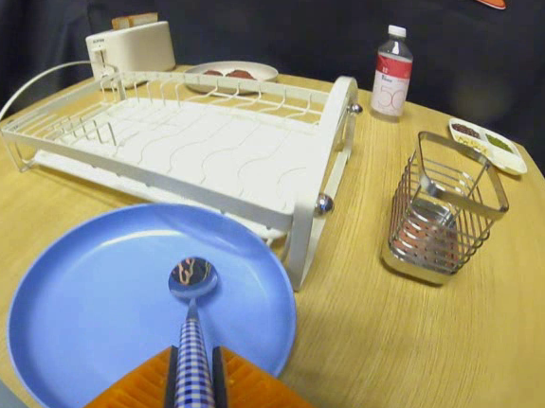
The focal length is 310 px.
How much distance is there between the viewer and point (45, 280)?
17.2 cm

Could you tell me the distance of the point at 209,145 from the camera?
362 millimetres

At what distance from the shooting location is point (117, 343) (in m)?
0.16

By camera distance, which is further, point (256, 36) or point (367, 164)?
point (256, 36)

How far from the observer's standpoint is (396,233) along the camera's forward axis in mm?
231

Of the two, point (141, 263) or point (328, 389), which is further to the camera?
point (141, 263)

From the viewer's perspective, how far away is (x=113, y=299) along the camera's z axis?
183mm

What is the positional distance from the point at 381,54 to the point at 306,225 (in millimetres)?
416

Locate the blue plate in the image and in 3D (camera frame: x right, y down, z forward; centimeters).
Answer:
[89,309], at (-12.2, 8.3, 17.3)

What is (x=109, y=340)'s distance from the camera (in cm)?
16.1

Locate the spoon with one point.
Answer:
(193, 318)

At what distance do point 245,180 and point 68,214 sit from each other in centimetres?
18.3

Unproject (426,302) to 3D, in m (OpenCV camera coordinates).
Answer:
(0.128, 0.084, 0.216)

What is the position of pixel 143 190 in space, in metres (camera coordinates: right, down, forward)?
(-0.112, -0.015, 0.256)

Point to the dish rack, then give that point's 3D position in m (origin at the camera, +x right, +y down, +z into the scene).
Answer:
(185, 138), at (-0.106, -0.096, 0.372)

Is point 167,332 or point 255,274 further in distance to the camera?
point 255,274

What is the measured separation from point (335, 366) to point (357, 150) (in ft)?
1.02

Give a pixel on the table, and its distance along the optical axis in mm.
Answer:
[430, 346], 184 mm

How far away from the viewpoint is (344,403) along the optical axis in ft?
0.50

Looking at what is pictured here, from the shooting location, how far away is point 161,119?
1.350 ft
